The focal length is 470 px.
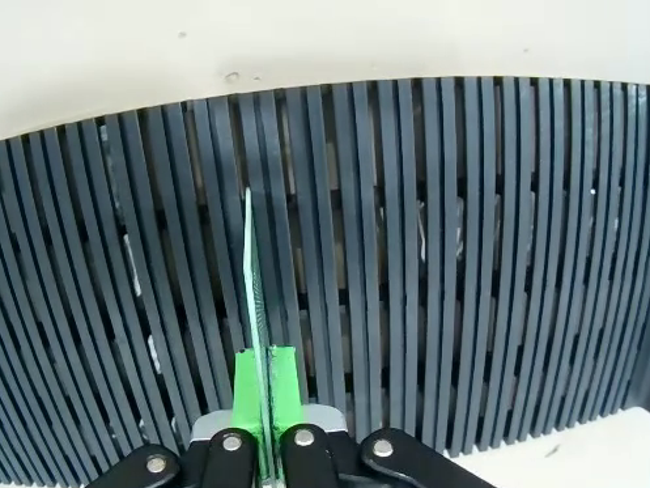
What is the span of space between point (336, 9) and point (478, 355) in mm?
156

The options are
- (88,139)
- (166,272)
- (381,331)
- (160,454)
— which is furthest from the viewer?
(381,331)

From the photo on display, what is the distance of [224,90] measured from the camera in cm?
17.3

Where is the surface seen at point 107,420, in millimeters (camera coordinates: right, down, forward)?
(-101, 83, 196)

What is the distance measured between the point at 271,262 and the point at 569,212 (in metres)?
0.125

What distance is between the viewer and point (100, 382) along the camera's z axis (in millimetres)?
185

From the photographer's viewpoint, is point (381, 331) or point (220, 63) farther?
point (381, 331)

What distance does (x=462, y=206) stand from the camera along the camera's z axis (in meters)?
0.181

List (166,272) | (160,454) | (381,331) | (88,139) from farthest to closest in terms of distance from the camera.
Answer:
1. (381,331)
2. (166,272)
3. (88,139)
4. (160,454)

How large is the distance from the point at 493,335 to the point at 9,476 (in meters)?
0.268

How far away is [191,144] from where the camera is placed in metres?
0.161

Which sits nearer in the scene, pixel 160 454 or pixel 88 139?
pixel 160 454

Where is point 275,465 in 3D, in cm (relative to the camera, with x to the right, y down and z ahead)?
(-1.2, 5.4, 10.8)

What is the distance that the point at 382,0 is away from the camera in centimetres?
16.7

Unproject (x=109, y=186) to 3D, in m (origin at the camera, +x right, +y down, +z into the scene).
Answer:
(-0.079, -0.022, 0.162)

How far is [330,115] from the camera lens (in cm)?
16.4

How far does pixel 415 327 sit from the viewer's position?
7.59 inches

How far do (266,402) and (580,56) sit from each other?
191 millimetres

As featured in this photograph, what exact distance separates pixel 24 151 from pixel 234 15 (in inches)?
3.74

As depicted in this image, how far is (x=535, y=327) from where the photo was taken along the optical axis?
0.198 m

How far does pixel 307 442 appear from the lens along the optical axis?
0.331ft

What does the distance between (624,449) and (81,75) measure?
0.425m

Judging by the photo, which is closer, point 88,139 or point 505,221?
point 88,139
